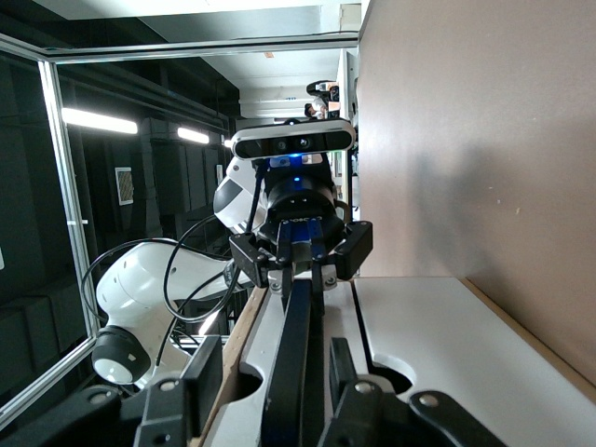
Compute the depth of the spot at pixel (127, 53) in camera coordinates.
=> The camera is 131.2 centimeters from the spot at pixel (127, 53).
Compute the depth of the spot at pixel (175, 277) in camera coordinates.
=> The camera is 57.4 centimeters from the spot at pixel (175, 277).
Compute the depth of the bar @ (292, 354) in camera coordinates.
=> The camera is 16.4 centimeters from the bar @ (292, 354).
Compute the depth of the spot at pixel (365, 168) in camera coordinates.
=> The camera is 117.4 centimeters from the spot at pixel (365, 168).
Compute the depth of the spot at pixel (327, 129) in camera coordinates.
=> The camera is 33.6 centimeters from the spot at pixel (327, 129).
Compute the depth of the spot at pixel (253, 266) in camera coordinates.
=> The camera is 29.1 centimeters from the spot at pixel (253, 266).
